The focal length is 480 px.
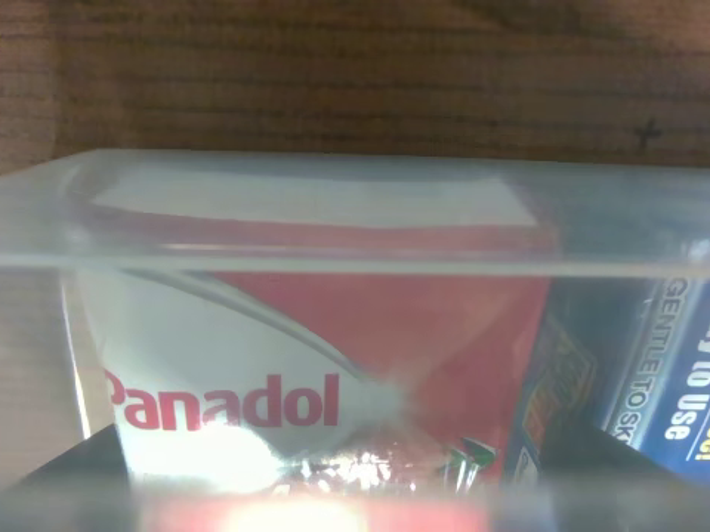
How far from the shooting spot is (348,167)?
0.317 ft

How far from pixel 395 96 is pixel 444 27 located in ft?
0.049

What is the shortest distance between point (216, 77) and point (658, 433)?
11.3 centimetres

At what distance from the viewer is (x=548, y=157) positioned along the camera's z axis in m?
0.101

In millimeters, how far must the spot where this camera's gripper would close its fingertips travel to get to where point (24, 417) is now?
76

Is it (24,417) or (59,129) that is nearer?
(59,129)

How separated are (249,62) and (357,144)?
0.025 meters

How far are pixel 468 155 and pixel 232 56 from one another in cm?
5.0

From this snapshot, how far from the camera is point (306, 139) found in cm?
9.5

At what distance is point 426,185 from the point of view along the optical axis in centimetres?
9.6

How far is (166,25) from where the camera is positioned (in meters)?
0.085

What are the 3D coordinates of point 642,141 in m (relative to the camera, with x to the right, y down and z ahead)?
(0.060, -0.026, 0.101)

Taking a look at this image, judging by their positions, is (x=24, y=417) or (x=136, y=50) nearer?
(x=136, y=50)

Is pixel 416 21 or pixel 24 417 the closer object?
pixel 416 21

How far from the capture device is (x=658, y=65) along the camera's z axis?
9.5 cm

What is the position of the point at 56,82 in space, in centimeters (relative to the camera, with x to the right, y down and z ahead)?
(-5.5, -3.4, 8.6)

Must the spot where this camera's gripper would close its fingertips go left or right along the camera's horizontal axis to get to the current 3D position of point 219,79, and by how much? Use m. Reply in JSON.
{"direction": "left", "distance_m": 0.021}

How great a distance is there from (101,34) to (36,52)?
1.3 centimetres

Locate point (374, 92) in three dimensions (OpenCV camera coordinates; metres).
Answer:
(0.004, -0.033, 0.092)

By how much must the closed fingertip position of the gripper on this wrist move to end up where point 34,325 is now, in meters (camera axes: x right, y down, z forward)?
(-0.068, -0.020, 0.010)

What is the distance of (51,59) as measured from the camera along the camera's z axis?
0.085 m

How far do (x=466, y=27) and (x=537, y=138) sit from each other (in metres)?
0.026

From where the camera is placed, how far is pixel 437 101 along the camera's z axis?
0.094m

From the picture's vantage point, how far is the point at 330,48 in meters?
0.089
